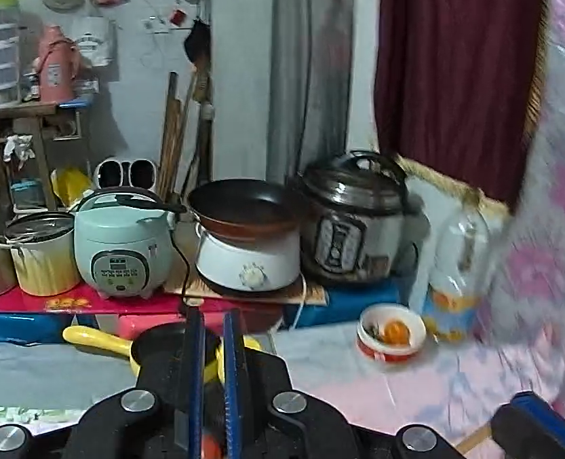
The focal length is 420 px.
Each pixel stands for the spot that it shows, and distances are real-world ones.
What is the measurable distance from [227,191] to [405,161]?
17.54 inches

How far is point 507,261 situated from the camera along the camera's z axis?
67.1 centimetres

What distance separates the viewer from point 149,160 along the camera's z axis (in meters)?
2.136

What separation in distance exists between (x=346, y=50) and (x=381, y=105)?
1.404 metres

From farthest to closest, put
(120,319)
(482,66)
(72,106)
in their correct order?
(72,106)
(120,319)
(482,66)

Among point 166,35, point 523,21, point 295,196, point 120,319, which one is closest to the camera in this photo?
point 523,21

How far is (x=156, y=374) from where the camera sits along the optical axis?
9.0 centimetres

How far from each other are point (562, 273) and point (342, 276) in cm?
46.7

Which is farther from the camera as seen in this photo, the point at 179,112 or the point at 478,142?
the point at 179,112

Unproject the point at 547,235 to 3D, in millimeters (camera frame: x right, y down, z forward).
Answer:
(443, 14, 592)

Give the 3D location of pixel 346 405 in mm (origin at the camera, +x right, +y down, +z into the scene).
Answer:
(99, 251, 563)

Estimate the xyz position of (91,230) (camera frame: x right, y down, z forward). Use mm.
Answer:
(-373, 4, 757)

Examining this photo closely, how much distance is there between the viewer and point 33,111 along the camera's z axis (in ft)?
5.220

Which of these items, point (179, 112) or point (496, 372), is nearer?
point (496, 372)

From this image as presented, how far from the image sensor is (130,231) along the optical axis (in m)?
0.759

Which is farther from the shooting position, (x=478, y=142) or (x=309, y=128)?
(x=309, y=128)

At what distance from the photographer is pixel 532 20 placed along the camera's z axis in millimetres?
519

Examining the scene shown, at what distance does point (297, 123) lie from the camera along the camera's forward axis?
87.30 inches

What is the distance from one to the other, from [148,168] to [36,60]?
2.726 ft

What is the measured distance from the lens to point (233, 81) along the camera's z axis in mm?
2046

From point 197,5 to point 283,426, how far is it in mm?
2287

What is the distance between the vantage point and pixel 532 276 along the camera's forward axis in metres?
0.630

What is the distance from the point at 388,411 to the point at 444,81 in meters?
0.669
